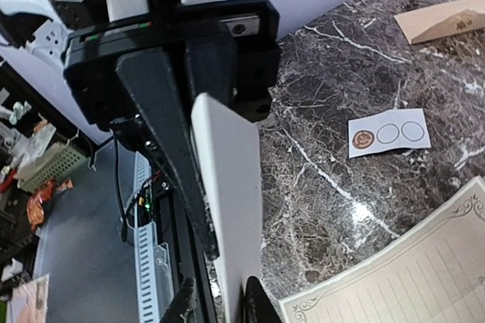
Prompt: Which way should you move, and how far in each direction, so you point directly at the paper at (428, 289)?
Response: Right by 202 mm / down by 131 mm

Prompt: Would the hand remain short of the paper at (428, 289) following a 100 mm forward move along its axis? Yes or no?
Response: No

